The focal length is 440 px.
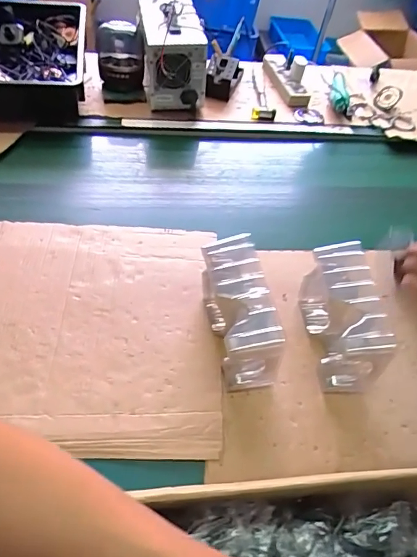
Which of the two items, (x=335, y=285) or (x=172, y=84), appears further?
(x=172, y=84)

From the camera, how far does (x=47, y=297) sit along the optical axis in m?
0.672

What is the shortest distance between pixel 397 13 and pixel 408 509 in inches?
75.01

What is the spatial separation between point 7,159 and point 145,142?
0.881ft

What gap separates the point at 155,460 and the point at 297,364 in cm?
23.6

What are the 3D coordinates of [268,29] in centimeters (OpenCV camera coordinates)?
(25.2, -105.0, 187.3)

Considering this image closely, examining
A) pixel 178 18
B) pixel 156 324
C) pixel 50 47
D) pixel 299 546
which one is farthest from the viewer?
pixel 50 47

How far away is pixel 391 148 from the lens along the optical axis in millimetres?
942

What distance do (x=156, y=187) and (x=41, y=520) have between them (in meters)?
0.652

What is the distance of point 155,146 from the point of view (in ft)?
3.030

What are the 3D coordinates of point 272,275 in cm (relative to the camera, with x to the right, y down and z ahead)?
(10.7, -0.6, 73.4)

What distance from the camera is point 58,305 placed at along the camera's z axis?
665 mm

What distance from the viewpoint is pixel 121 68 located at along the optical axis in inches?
35.29

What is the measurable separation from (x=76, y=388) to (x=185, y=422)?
15.4 centimetres

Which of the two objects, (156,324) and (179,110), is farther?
(179,110)

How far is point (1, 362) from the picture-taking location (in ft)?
1.973

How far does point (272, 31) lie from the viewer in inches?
73.53

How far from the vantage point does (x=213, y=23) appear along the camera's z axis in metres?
1.835

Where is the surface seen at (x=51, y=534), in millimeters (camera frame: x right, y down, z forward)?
(-95, 155, 269)

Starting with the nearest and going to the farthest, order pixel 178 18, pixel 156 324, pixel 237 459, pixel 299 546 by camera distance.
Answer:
1. pixel 299 546
2. pixel 237 459
3. pixel 156 324
4. pixel 178 18

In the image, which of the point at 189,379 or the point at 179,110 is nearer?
the point at 189,379

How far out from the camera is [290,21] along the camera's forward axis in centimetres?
181.7

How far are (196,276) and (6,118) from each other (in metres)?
0.509
